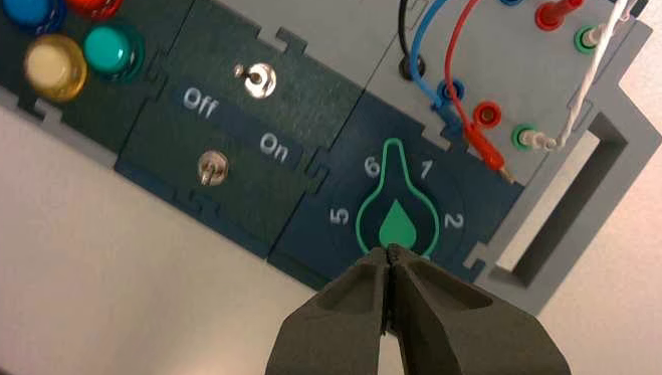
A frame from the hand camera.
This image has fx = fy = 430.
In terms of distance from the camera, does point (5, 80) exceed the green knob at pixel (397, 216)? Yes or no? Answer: Yes.
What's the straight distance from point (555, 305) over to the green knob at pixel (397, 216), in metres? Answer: 0.189 m.
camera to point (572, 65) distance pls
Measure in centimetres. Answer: 20.5 cm.
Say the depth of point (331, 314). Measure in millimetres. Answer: 86 mm.
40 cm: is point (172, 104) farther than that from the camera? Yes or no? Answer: No.
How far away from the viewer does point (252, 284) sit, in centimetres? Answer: 33.9 cm.
